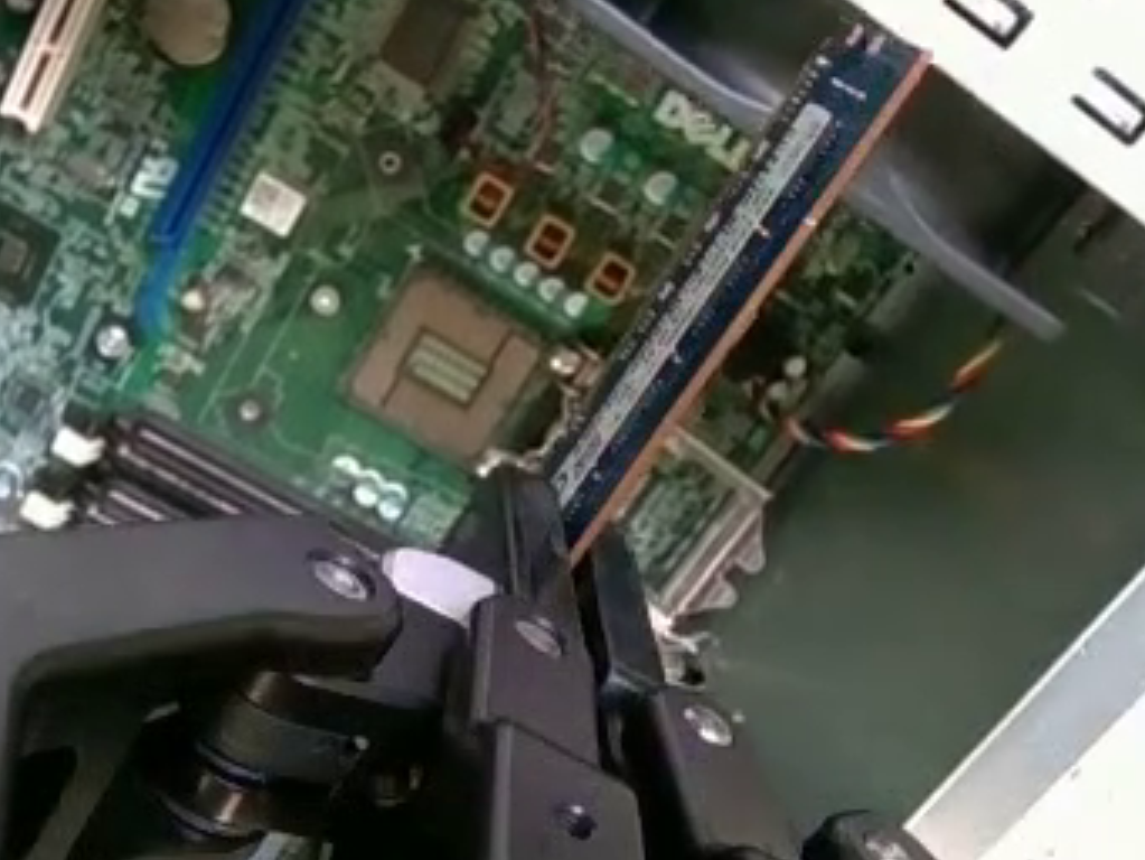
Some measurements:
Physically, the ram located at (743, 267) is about 0.06 metres in length.
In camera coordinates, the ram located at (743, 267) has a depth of 0.13 metres.
